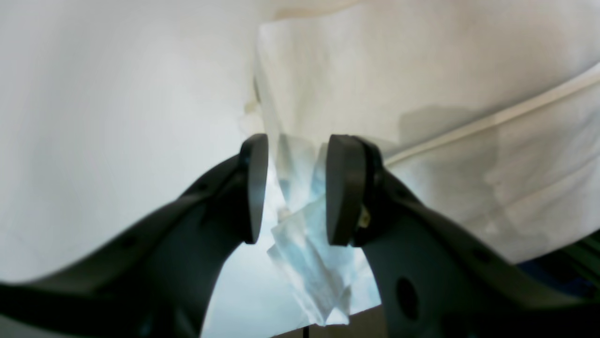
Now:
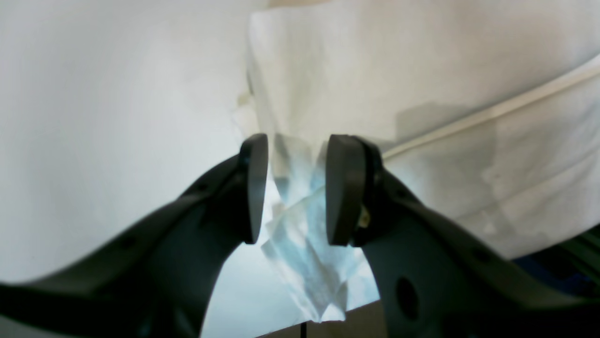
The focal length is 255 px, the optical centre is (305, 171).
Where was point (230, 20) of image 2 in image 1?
[238, 29]
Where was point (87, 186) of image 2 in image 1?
[96, 188]
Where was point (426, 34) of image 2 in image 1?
[429, 42]
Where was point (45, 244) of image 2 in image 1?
[54, 246]
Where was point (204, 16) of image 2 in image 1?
[212, 24]
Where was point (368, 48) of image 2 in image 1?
[372, 56]
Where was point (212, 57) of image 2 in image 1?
[219, 63]
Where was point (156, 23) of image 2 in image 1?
[166, 31]
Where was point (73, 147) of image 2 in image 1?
[83, 151]
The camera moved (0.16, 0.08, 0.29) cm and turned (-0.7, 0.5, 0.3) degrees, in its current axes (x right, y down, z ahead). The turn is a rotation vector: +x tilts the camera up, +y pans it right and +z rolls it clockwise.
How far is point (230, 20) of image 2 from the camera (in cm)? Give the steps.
Match in image 1: (238, 29)
Lens distortion: small
Corrected for the turn = (238, 29) rotated by (0.7, -0.5, -0.3) degrees = (234, 25)
Shift in y = 25 − 20 = 5 px, too small to triangulate
Depth ≈ 14.7 cm
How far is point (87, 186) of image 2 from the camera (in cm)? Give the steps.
Match in image 1: (96, 188)
Lens distortion: small
Corrected for the turn = (96, 188) rotated by (0.7, -0.5, -0.3) degrees = (93, 186)
Shift in x = 93 − 87 = 6 px, too small to triangulate
Depth ≈ 17.8 cm
